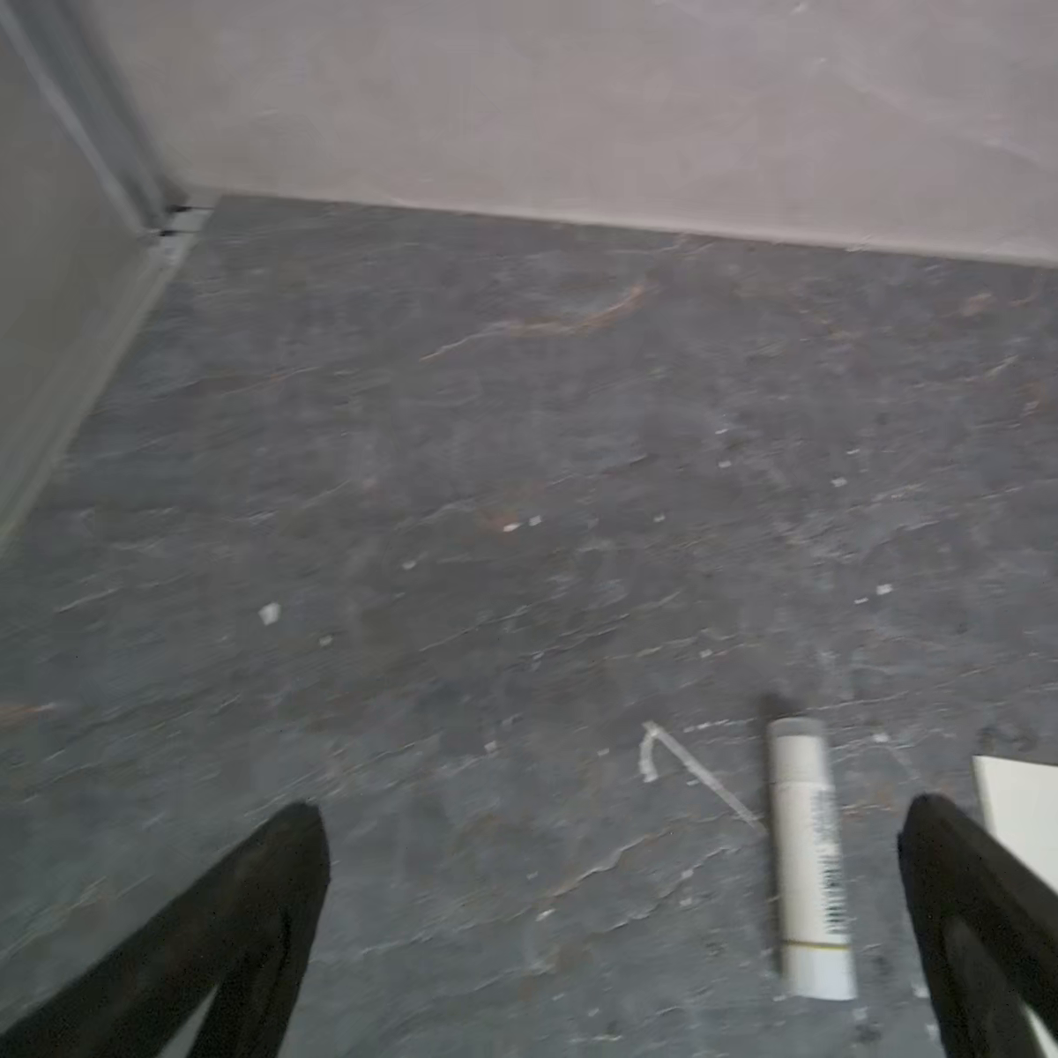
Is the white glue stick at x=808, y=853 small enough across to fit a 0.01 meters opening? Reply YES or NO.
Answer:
NO
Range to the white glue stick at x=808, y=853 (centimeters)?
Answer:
25.0
